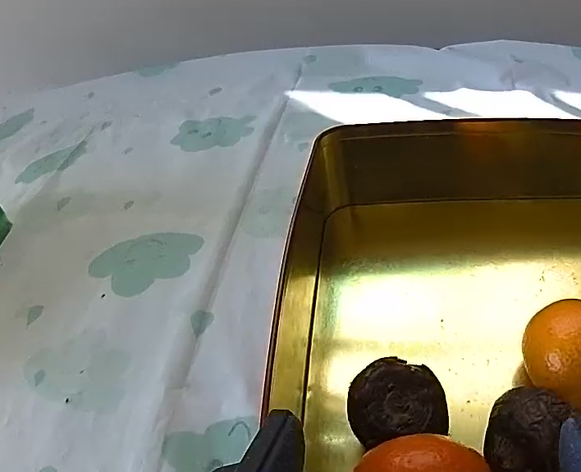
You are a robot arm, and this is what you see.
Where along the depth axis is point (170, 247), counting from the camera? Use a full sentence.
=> Along the camera's viewing axis, point (170, 247) is 0.272 m out.
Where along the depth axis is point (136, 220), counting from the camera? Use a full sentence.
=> Along the camera's viewing axis, point (136, 220) is 0.298 m out.
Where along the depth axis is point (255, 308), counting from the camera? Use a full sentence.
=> Along the camera's viewing axis, point (255, 308) is 0.226 m out.
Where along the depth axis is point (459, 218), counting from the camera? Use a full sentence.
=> Along the camera's viewing axis, point (459, 218) is 0.241 m out.
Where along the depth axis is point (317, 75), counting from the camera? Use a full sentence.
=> Along the camera's viewing axis, point (317, 75) is 0.395 m out.
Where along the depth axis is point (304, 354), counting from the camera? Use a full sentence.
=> Along the camera's viewing axis, point (304, 354) is 0.191 m out.
